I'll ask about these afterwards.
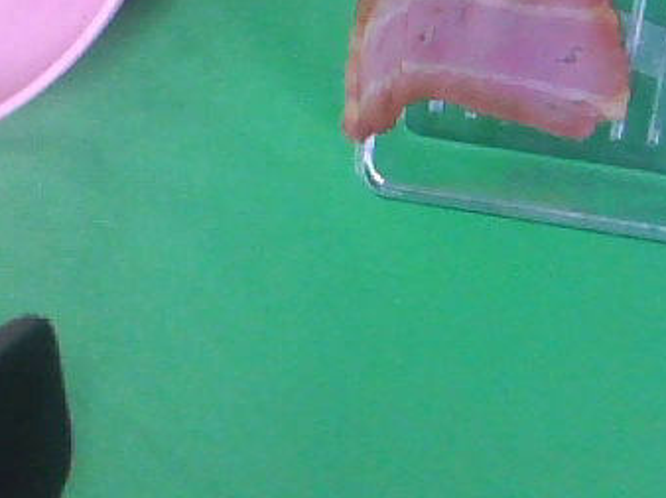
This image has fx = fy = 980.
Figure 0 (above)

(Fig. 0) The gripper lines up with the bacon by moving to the right.
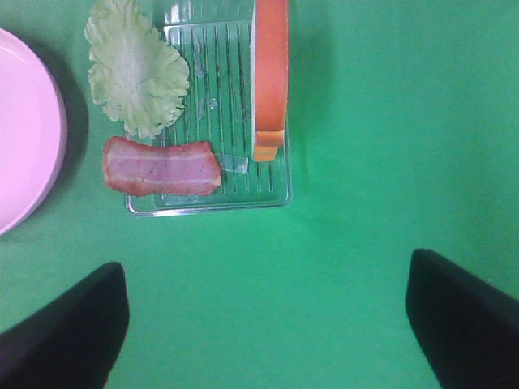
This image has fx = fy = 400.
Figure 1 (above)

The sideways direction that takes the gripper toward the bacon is left.
